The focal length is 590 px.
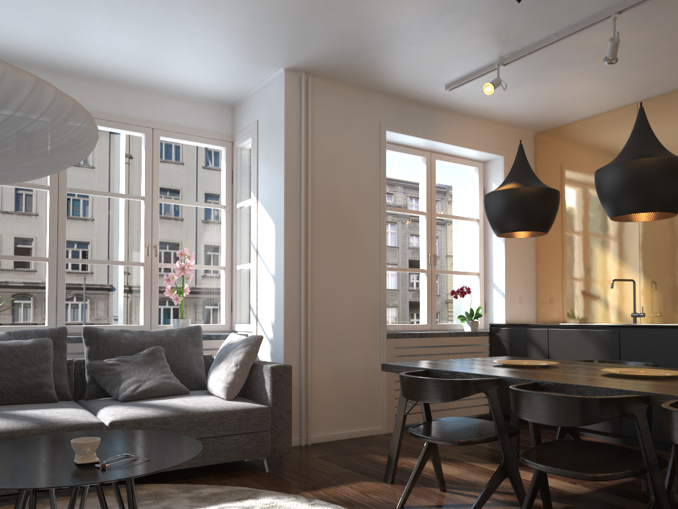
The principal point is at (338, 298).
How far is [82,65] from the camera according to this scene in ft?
14.1

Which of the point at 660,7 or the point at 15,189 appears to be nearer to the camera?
the point at 660,7

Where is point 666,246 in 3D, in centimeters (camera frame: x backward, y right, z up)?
(-479, 268, 43)

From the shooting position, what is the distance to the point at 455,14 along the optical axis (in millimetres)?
3572

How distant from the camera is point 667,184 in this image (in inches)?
99.9

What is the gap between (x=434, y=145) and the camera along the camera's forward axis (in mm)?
5268

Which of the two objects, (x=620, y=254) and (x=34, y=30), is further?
(x=620, y=254)

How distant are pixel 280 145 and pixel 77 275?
54.2 m

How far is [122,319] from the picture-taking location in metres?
26.3

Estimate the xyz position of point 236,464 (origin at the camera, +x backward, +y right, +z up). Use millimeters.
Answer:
(-3754, -656, -1065)

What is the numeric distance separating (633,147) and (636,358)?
2.12m

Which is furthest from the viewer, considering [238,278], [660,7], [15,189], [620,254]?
[15,189]

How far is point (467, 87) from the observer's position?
4708 millimetres

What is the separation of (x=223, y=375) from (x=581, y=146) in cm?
396

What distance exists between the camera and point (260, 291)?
182 inches

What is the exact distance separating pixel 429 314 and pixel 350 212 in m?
1.33

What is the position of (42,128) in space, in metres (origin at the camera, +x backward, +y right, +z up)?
(-1.82, -0.92, 0.53)

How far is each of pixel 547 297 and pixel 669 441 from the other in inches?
77.7

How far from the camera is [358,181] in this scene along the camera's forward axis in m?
4.69

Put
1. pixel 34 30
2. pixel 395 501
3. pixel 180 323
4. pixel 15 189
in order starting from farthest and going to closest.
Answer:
1. pixel 15 189
2. pixel 180 323
3. pixel 34 30
4. pixel 395 501

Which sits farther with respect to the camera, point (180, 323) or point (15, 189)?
point (15, 189)

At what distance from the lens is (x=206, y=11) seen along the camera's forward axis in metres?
3.53

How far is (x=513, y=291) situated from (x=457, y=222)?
17728 millimetres
